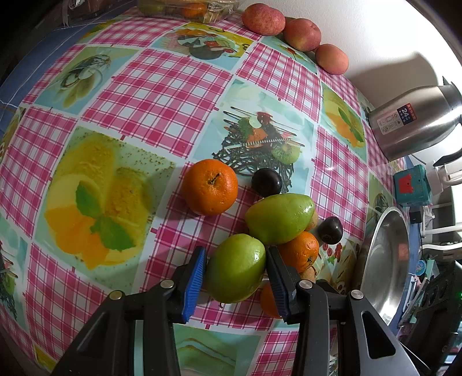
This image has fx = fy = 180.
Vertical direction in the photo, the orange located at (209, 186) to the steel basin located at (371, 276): down.
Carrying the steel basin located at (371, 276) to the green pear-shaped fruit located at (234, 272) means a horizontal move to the left in the frame.
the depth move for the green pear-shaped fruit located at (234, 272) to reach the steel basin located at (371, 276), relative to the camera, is farther
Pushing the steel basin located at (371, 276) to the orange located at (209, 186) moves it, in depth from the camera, closer
